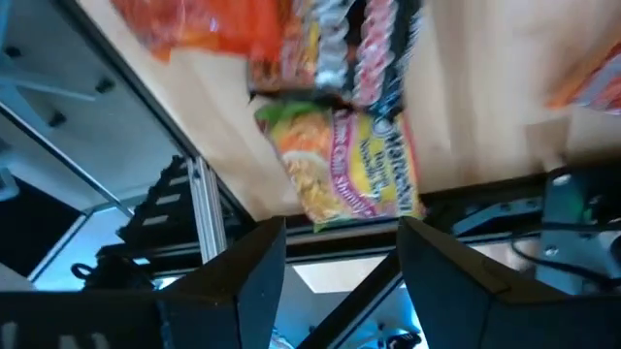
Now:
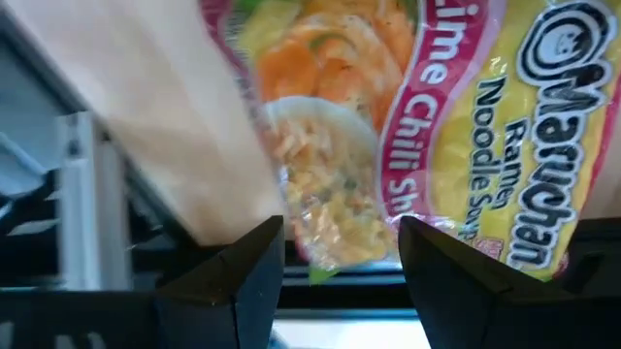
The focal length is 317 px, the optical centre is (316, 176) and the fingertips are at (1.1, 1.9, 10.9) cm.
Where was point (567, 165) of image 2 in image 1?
[403, 166]
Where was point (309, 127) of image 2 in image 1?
[300, 161]
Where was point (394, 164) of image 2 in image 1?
[335, 172]
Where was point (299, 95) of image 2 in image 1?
[294, 150]
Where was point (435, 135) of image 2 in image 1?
[348, 160]
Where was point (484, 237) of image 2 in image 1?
[385, 200]
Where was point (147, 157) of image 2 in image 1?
[226, 175]
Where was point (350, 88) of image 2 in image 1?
[312, 147]
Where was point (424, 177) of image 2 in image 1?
[348, 176]
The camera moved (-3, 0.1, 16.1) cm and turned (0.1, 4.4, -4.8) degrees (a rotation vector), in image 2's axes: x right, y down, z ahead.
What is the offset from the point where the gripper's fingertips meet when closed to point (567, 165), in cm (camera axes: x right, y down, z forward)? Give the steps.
Match in image 1: (403, 166)
Lens distortion: small
Corrected for the turn = (403, 166) rotated by (-0.1, -4.4, 4.8) degrees = (378, 173)
Shift in x = 378 − 567 = -189 px
Pixels from centre = 378 − 316 = 62 px
Depth = (focal length × move right − pixels from centre × move ahead) ÷ shift = (317 × (-3) − 62 × 16.1) ÷ (-189) = (-951 − 998.2) ÷ (-189) = -1949.2 ÷ (-189) = 10.3 cm
Right of the camera ≈ 8.3 cm
Down from the camera ≈ -0.4 cm
From the fingertips = (right, down, depth) − fingertips = (8.3, -0.4, 10.3) − (1.1, 1.9, 10.9) = (7.2, -2.3, -0.6) cm
Would the fingertips close on that exact spot? no
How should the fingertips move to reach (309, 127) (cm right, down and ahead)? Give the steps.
Match in image 1: (300, 161)
Lens distortion: small
Corrected for the turn = (300, 161) rotated by (-0.1, -4.4, 4.8) degrees = (277, 159)
Shift in x = 277 − 309 = -32 px
Pixels from centre = 277 − 316 = -39 px
Depth = (focal length × move right − pixels from centre × move ahead) ÷ shift = (317 × (-3) − (-39) × 16.1) ÷ (-32) = (-951 − (-627.9)) ÷ (-32) = -323.1 ÷ (-32) = 10.1 cm
Right of the camera = (x − centre x) × depth ÷ focal length = (309 − 316) × 10.1 ÷ 317 = -0.2 cm
Down from the camera = (y − centre y) × depth ÷ focal length = (127 − 176) × 10.1 ÷ 317 = -1.6 cm
From the fingertips = (right, down, depth) − fingertips = (-0.2, -1.6, 10.1) − (1.1, 1.9, 10.9) = (-1.3, -3.5, -0.8) cm
Would the fingertips close on that exact spot? no
